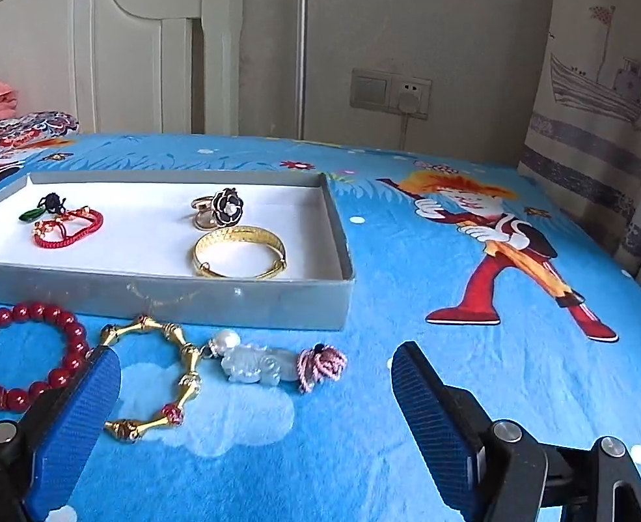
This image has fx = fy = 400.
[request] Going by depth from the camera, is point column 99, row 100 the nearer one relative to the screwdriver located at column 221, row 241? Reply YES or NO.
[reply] screwdriver not visible
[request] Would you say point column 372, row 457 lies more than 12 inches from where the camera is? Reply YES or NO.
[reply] NO
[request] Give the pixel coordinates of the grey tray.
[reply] column 139, row 294
